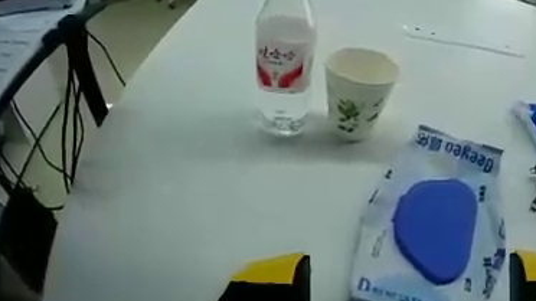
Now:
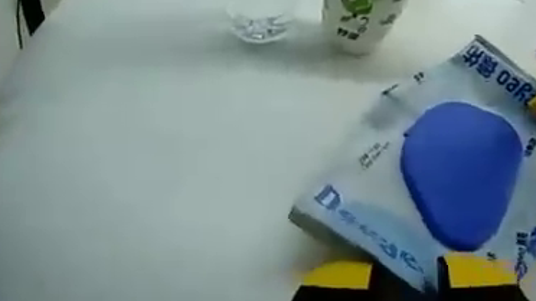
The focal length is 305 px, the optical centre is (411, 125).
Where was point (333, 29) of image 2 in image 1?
[335, 125]
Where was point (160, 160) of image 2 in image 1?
[228, 219]
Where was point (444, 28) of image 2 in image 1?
[429, 105]
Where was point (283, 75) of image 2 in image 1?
[303, 162]
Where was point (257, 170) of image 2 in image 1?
[289, 225]
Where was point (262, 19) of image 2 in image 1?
[285, 118]
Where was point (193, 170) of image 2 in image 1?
[250, 225]
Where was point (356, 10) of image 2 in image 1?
[349, 114]
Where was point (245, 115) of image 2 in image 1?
[280, 191]
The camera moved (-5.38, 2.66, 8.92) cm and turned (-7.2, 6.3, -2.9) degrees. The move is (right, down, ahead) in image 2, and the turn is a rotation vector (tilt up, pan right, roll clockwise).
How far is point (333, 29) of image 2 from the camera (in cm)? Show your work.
Match in image 1: (335, 125)
Lens distortion: too large to triangulate
Depth ≈ 20.7 cm
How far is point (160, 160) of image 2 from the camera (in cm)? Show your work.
Match in image 1: (228, 219)
Lens distortion: too large to triangulate
Depth ≈ 11.3 cm
